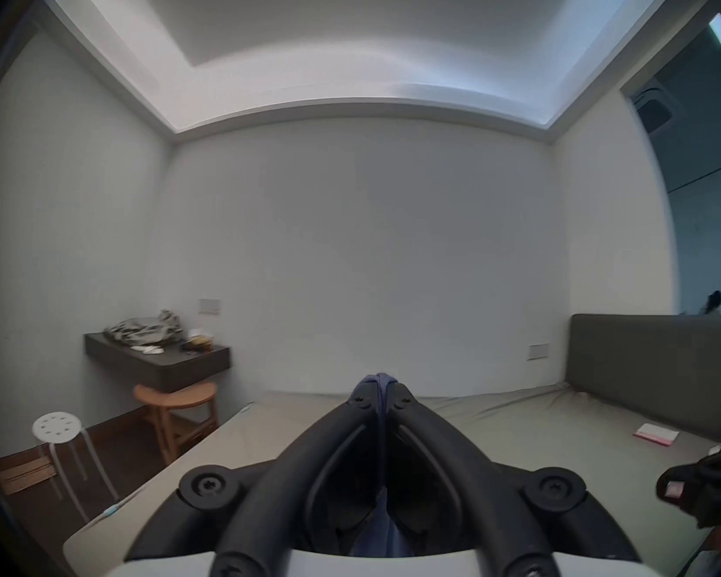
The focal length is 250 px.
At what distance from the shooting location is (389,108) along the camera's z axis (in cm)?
140.2

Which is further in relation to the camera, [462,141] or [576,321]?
[462,141]

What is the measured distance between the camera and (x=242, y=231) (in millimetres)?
1507

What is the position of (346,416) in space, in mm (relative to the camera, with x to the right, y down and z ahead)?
(-6, 46, 83)

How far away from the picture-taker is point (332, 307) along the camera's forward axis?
143.8 centimetres

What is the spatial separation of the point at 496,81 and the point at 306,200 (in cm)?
170.2

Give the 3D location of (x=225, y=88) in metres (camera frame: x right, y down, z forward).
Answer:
(-1.175, -1.623, 1.425)

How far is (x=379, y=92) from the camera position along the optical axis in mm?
1399

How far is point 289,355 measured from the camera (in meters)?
1.440

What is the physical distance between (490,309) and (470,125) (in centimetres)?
134.4

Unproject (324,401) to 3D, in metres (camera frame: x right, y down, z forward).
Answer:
(-0.216, 0.642, 1.321)

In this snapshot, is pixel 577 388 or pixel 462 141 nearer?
pixel 577 388

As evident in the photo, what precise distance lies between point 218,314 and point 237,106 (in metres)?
1.609

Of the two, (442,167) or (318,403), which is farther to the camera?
(442,167)

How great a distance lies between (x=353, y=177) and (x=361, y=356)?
110.5cm

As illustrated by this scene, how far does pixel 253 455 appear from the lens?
73.5 cm

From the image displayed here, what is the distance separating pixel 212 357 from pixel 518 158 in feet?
7.996

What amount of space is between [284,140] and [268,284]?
1026mm

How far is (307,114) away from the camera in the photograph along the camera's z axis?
1481 mm

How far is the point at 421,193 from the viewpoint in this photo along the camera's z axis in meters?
1.439

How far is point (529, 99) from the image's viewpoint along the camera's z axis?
128.6cm
